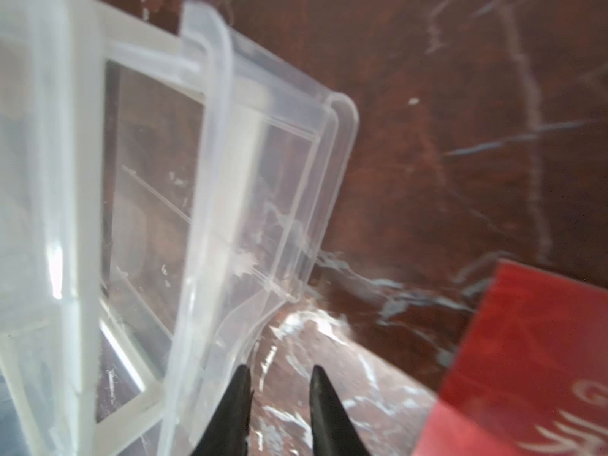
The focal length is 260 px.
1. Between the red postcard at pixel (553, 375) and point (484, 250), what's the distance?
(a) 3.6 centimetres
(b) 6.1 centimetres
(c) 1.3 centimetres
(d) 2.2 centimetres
a
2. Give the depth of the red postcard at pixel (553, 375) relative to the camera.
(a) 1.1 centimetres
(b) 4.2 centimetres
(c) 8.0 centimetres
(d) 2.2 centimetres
c
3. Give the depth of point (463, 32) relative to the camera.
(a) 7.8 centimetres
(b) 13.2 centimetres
a
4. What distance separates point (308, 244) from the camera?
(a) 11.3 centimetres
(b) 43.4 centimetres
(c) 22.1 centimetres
a
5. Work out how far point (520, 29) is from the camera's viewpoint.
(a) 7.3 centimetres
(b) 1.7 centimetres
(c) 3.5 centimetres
a
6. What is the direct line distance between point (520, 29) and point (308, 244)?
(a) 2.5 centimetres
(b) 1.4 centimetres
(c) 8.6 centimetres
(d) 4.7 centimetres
c
